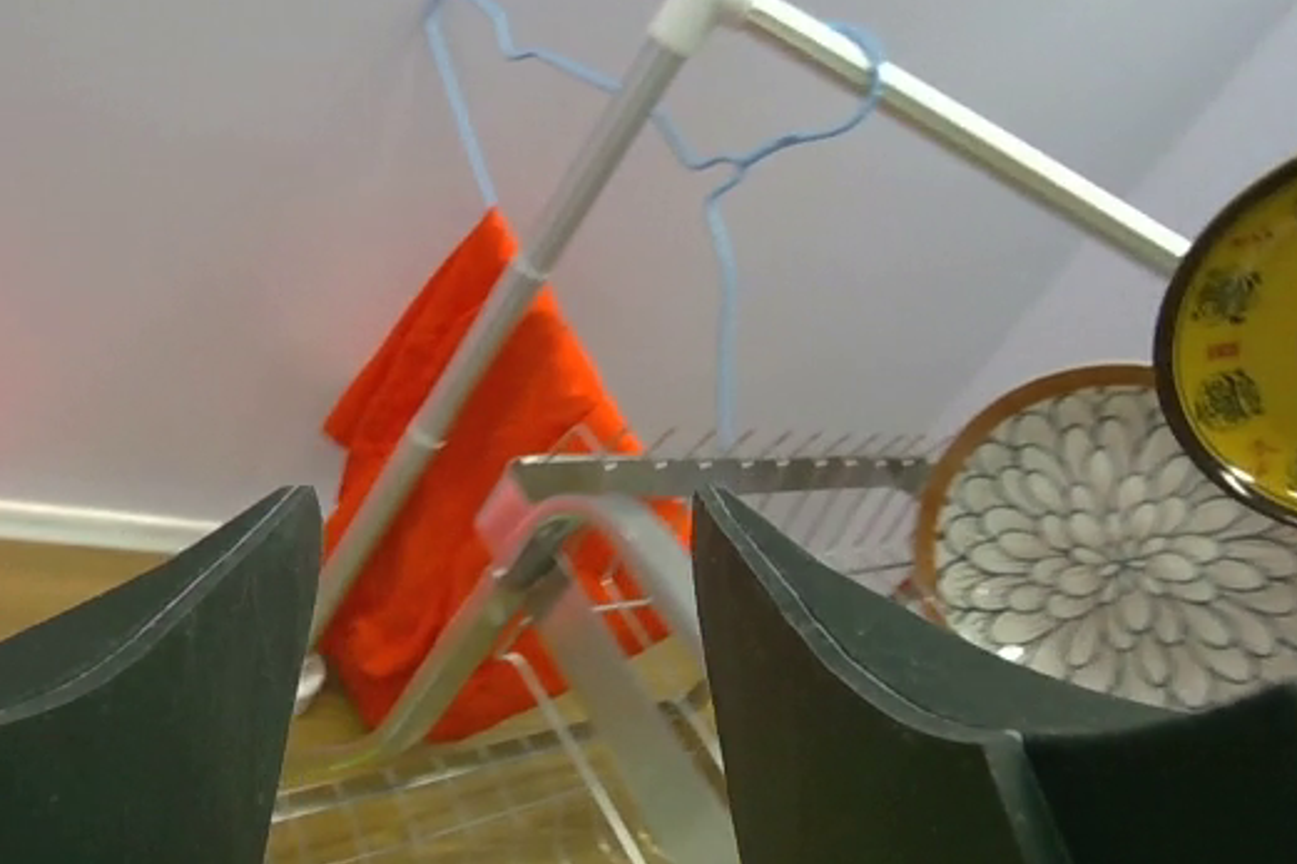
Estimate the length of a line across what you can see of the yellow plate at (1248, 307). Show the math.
Real size ≈ 11.2 cm
Opposite edges: (1244, 190), (1244, 499)
Size in pixels = 499 - 190 = 309 px
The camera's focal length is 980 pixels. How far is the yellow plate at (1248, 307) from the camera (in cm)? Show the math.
Depth = focal length × real size / size in pixels = 980 × 11.2 / 309 = 35.5 cm
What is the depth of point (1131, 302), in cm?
89.9
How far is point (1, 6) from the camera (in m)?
0.516
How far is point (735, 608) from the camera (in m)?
0.116
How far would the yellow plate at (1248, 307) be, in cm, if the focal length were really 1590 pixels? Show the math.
Depth = focal length × real size / size in pixels = 1590 × 11.2 / 309 = 57.6 cm
